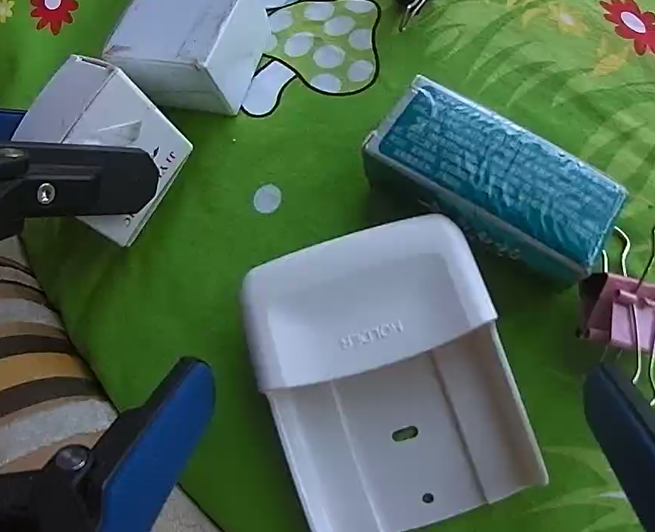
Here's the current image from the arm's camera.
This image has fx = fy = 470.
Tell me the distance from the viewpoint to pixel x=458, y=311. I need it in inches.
Approx. 4.3 in.
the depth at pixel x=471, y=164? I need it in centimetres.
Approx. 11.5 cm.
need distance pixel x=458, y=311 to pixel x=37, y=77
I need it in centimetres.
Approx. 21.6 cm.
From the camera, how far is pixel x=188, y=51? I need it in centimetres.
Approx. 12.9 cm.
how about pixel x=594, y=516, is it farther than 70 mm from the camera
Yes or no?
Yes.
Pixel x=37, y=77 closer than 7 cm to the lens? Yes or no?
No.
